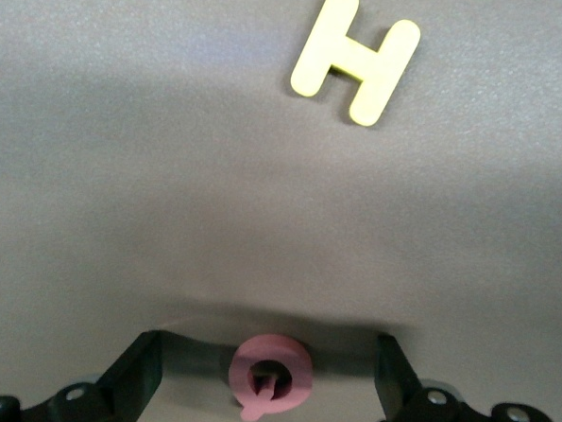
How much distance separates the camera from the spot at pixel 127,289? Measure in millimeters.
139
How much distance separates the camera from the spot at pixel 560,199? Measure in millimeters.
123
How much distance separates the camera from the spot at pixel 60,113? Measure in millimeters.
123
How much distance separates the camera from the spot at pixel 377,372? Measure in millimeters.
143
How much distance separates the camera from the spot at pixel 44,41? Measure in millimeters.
117
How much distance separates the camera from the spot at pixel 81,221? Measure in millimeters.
133
